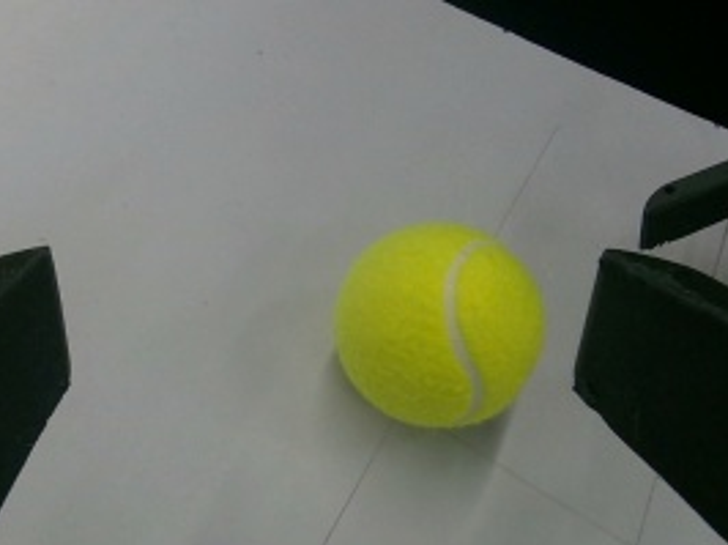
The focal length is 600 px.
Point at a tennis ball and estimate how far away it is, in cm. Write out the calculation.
Position in the image: (439, 302)
Edge pixels: (338, 324), (543, 324)
Size in pixels = 543 − 338 = 205 px
Actual size ≈ 6.1 cm
Distance from the camera = focal length × actual size ÷ size in pixels = 600 × 6.1 ÷ 205 = 17.9 cm
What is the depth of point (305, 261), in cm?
24.5
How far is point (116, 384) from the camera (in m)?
0.208
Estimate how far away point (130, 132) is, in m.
0.268
